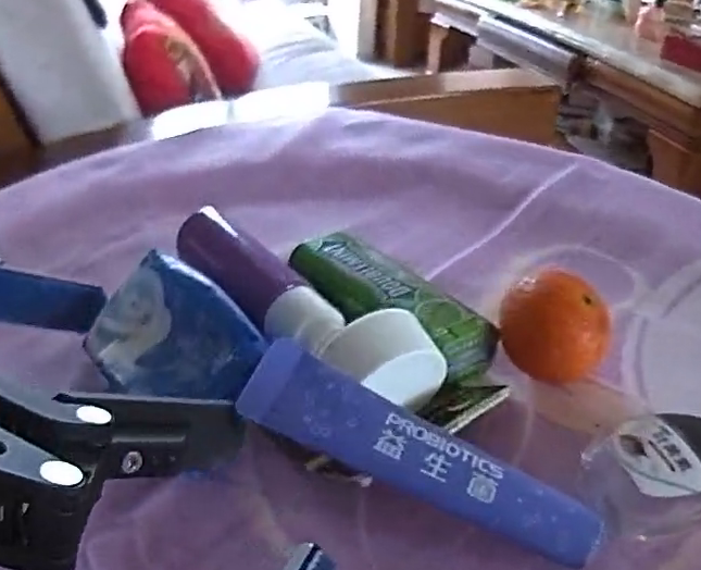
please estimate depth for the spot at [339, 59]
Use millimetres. About 1906 mm.
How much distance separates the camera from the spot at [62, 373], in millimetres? Roughly 236 mm.
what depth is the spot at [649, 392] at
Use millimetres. That's 207 mm.
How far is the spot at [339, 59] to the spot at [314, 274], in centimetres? I get 179 cm.
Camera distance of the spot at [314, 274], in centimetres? The depth is 24 cm.
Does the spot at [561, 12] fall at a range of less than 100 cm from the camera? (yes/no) No
